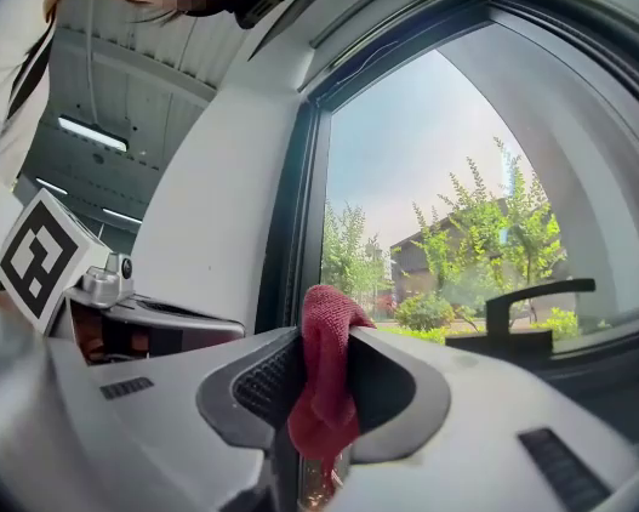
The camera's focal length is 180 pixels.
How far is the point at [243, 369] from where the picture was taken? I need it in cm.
6 centimetres.
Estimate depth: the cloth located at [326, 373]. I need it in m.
0.09 metres.
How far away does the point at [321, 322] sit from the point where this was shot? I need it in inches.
4 inches.
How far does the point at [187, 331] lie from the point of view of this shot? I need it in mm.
109 millimetres.
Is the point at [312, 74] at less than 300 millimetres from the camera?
No.
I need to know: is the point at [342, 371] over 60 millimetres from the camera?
Yes.
